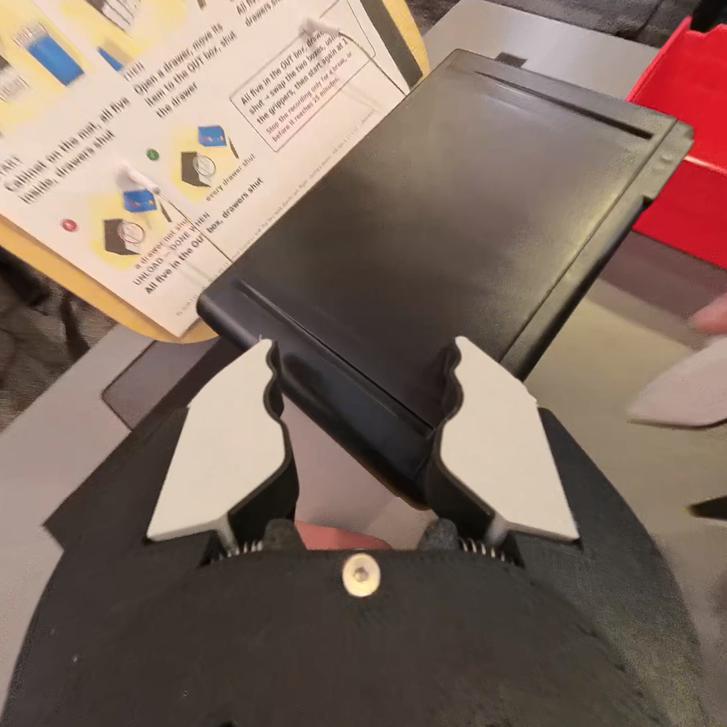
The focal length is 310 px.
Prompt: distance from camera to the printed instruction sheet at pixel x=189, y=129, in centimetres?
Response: Approx. 19.3 centimetres

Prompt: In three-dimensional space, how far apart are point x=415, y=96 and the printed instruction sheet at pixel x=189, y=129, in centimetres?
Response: Approx. 14.8 centimetres

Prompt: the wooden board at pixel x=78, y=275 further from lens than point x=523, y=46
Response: No

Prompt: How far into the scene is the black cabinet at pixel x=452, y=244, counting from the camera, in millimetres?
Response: Approx. 161 millimetres

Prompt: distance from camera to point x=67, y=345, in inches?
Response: Approx. 48.3 inches

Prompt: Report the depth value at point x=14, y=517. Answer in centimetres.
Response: Approx. 34.9 centimetres

